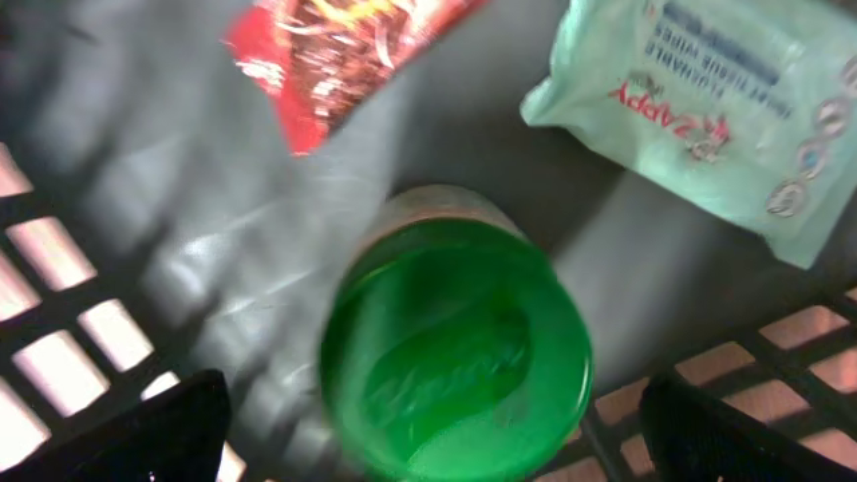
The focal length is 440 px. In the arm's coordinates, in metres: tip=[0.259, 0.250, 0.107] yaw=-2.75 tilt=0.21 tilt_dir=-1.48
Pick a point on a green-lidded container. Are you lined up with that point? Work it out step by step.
Green-lidded container: at (455, 350)
Spot straight below the gripper: (425, 377)
Offset right in the picture ≈ 0.007 m
Offset up in the picture ≈ 0.007 m
Picture right, in the arm's axes = (cos(yaw), sin(yaw)) = (cos(-2.75), sin(-2.75)) = (-0.924, -0.382)
Picture up, in the arm's axes = (-sin(yaw), cos(yaw)) = (0.382, -0.924)
Move = offset right * picture right + offset up * picture up = 0.007 * (-0.924, -0.382) + 0.007 * (0.382, -0.924) = (-0.004, -0.009) m
Goal = tip + move = (0.259, 0.250) + (-0.004, -0.009) = (0.255, 0.241) m
Length of the move = sqrt((-0.004)^2 + (-0.009)^2) = 0.010 m
Lined up (within 0.02 m)? 0.010 < 0.02, so yes
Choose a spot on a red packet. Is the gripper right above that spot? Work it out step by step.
Red packet: at (334, 52)
Spot straight below the gripper: (425, 377)
Offset right in the picture ≈ -0.027 m
Offset up in the picture ≈ 0.081 m
Picture right, in the arm's axes = (cos(yaw), sin(yaw)) = (cos(-2.75), sin(-2.75)) = (-0.924, -0.382)
Picture up, in the arm's axes = (-sin(yaw), cos(yaw)) = (0.382, -0.924)
Move = offset right * picture right + offset up * picture up = -0.027 * (-0.924, -0.382) + 0.081 * (0.382, -0.924) = (0.056, -0.065) m
Goal = tip + move = (0.259, 0.250) + (0.056, -0.065) = (0.315, 0.185) m
Length of the move = sqrt(0.056^2 + (-0.065)^2) = 0.086 m
Lined up (within 0.02 m)? 0.086 >= 0.02, so no
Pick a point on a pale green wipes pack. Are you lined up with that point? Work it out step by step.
Pale green wipes pack: at (710, 122)
Spot straight below the gripper: (425, 377)
Offset right in the picture ≈ 0.099 m
Offset up in the picture ≈ 0.060 m
Picture right, in the arm's axes = (cos(yaw), sin(yaw)) = (cos(-2.75), sin(-2.75)) = (-0.924, -0.382)
Picture up, in the arm's axes = (-sin(yaw), cos(yaw)) = (0.382, -0.924)
Move = offset right * picture right + offset up * picture up = 0.099 * (-0.924, -0.382) + 0.060 * (0.382, -0.924) = (-0.069, -0.093) m
Goal = tip + move = (0.259, 0.250) + (-0.069, -0.093) = (0.190, 0.157) m
Length of the move = sqrt((-0.069)^2 + (-0.093)^2) = 0.116 m
Lined up (within 0.02 m)? 0.116 >= 0.02, so no
